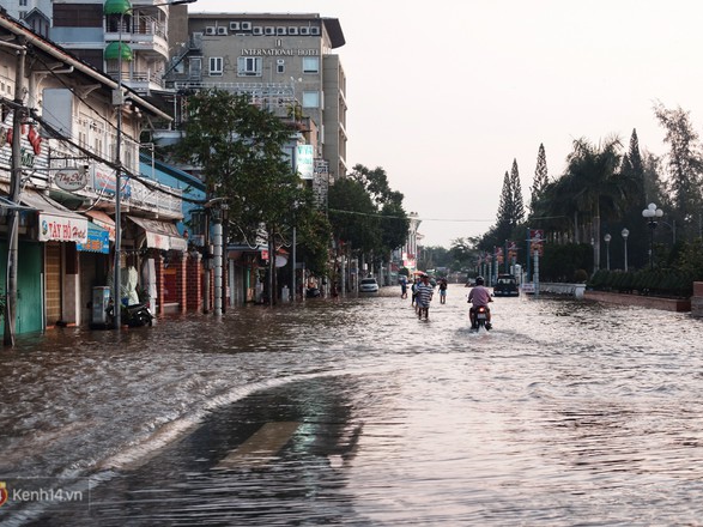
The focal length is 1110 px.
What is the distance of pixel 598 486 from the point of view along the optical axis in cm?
767

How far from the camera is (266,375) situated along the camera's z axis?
17.0m

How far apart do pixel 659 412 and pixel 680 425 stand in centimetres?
115

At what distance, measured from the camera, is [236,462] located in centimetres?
890

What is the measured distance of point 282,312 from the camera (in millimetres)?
48606

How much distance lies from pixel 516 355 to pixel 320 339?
268 inches

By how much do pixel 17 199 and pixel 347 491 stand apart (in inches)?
745

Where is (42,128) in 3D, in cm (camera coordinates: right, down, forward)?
(-923, -402, 3307)

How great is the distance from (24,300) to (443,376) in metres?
17.8

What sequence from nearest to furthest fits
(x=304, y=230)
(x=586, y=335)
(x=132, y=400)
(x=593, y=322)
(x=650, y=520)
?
1. (x=650, y=520)
2. (x=132, y=400)
3. (x=586, y=335)
4. (x=593, y=322)
5. (x=304, y=230)

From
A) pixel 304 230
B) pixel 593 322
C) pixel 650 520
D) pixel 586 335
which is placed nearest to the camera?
pixel 650 520

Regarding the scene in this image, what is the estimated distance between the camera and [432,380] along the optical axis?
16027mm

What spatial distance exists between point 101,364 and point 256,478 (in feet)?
36.9

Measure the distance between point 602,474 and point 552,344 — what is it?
16.5 metres

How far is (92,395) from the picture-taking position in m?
13.9

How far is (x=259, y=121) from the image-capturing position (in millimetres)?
52673

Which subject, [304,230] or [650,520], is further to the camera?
[304,230]

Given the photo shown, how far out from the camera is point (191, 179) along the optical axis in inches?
2179

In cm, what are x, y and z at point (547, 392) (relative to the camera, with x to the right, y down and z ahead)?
(252, 165, 1419)

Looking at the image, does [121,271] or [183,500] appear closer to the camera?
[183,500]

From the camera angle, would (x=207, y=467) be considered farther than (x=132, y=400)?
No

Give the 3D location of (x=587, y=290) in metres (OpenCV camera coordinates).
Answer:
(16.77, 1.92, 78.56)

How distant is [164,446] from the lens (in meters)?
9.99
